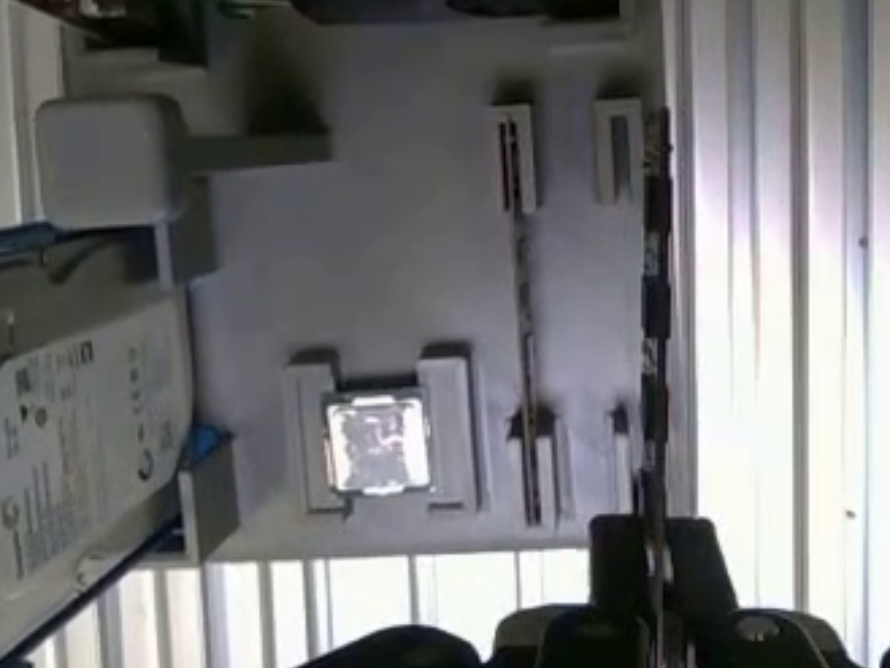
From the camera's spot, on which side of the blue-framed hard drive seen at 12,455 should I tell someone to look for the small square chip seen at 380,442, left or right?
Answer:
right
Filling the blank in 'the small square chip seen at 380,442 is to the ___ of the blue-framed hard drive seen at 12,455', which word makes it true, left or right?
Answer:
right
